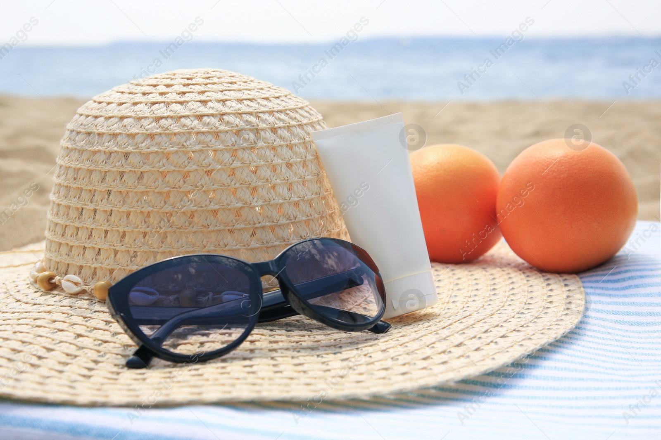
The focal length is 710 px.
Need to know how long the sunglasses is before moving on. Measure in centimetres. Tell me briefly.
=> Best guess, 14.1 cm.
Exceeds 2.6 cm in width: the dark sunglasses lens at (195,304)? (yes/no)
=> Yes
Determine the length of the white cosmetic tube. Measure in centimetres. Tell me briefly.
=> It's 11.3 cm long.
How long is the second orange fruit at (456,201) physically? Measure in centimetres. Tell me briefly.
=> It's about 8.8 cm long.
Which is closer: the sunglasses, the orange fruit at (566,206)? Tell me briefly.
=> It's the sunglasses.
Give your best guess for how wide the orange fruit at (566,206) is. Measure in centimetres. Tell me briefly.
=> Looks like 9.0 cm.
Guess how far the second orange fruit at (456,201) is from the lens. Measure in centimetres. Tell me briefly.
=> It's roughly 51.7 cm from the lens.
